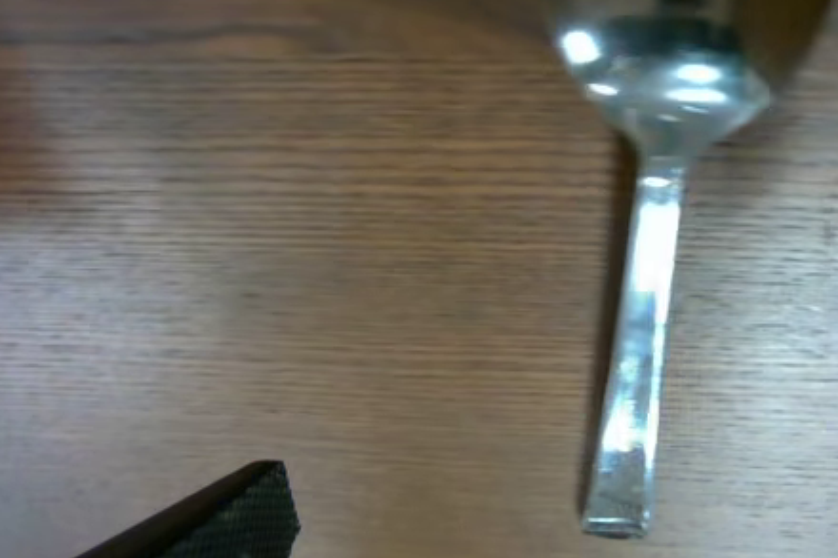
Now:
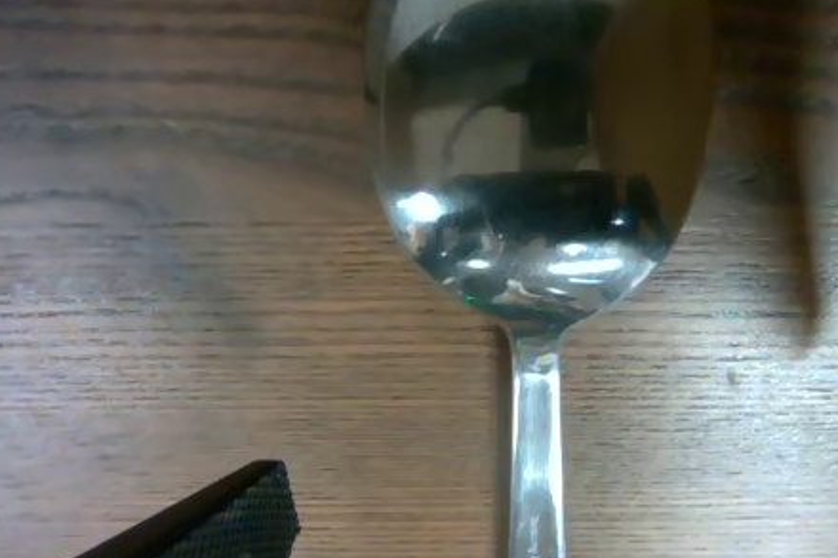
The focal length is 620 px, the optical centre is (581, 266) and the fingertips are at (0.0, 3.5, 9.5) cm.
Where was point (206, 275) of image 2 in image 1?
[359, 111]
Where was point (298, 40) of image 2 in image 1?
out of view
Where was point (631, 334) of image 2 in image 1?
[739, 181]
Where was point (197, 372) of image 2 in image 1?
[339, 210]
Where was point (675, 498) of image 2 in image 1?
[761, 355]
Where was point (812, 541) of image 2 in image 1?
out of view
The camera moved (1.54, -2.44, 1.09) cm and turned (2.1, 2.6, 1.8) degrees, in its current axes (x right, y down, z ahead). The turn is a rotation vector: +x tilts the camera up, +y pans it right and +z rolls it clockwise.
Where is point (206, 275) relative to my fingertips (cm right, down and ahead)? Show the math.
Same point in image 1: (359, 111)
Lens distortion: small
Corrected for the turn = (359, 111) rotated by (-2.1, -2.6, -1.8) degrees = (324, 140)
Disparity in y = 140 - 275 = -135 px
Pixels from centre = 140 - 266 = -126 px
Depth = (focal length * move down - pixels from centre * move ahead) / disparity = (620 * (-2.44) - (-126) * 1.09) / (-135) = (-1512.8 - (-137.34)) / (-135) = -1375.46 / (-135) = 10.2 cm
Right of the camera = (x - centre x) * depth / focal length = (206 - 581) * 10.2 / 620 = -6.2 cm
Down from the camera = (y - centre y) * depth / focal length = (275 - 266) * 10.2 / 620 = 0.1 cm
Offset = (right, down, depth) - fingertips = (-6.2, 0.1, 10.2) - (0.0, 3.5, 9.5) = (-6.2, -3.4, 0.7) cm
Would the fingertips close on that exact spot? no
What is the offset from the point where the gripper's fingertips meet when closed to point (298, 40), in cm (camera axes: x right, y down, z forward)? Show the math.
Same point in image 1: out of view, so can't triangulate
Estimated depth: about 8.3 cm
Right of the camera = (x - centre x) * depth / focal length = (298 - 581) * 8.3 / 620 = -3.8 cm
Down from the camera = (y - centre y) * depth / focal length = (40 - 266) * 8.3 / 620 = -3.0 cm
Offset = (right, down, depth) - fingertips = (-3.8, -3.0, 8.3) - (0.0, 3.5, 9.5) = (-3.8, -6.5, -1.2) cm
Would the fingertips close on that exact spot? no
